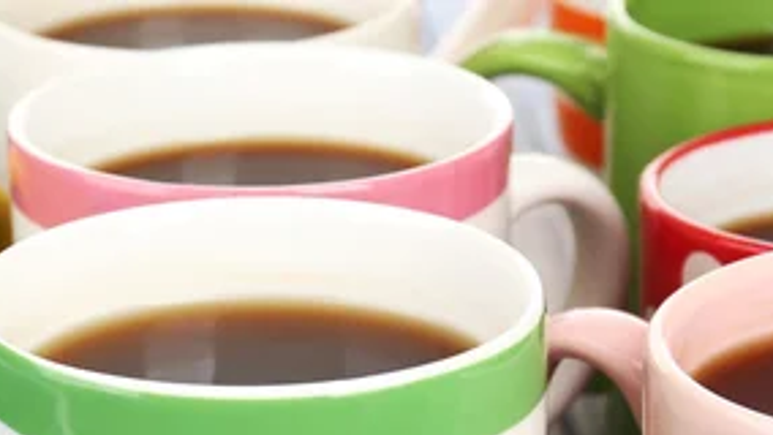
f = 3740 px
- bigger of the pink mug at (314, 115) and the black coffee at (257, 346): The pink mug.
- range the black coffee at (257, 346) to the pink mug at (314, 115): 97 millimeters.
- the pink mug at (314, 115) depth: 699 millimeters.
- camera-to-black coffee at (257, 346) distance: 616 millimeters.
